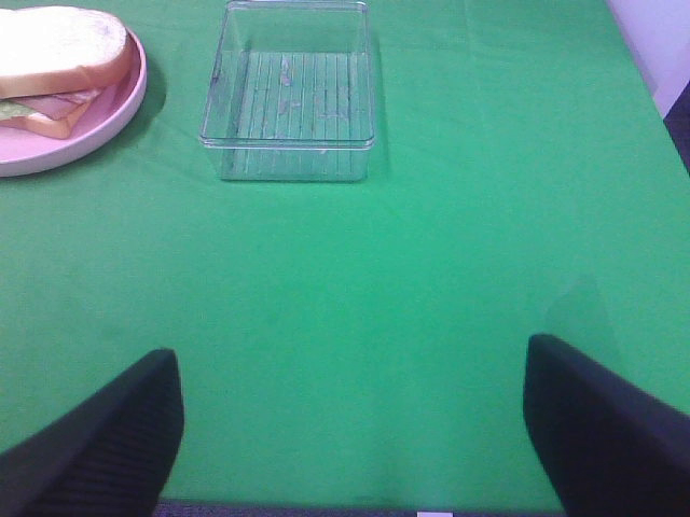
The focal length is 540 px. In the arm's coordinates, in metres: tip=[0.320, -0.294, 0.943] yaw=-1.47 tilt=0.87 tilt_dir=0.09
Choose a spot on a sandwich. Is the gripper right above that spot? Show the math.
Sandwich: pixel (59, 60)
Going straight down, the gripper lands at: (327, 476)
Gap right in the image ≈ -0.223 m
Gap up in the image ≈ 0.313 m
Image right, in the arm's axes = (cos(yaw), sin(yaw)) = (cos(-1.47), sin(-1.47)) = (0.101, -0.995)
Image up, in the arm's axes = (-sin(yaw), cos(yaw)) = (0.995, 0.101)
Move = gap right · image right + gap up · image up = -0.223 · (0.101, -0.995) + 0.313 · (0.995, 0.101) = (0.289, 0.253) m
New position = tip + move = (0.320, -0.294) + (0.289, 0.253) = (0.609, -0.041) m
Distance to move = √(0.289² + 0.253²) = 0.384 m
Lined up (within 0.02 m)? 0.384 ≥ 0.02, so no
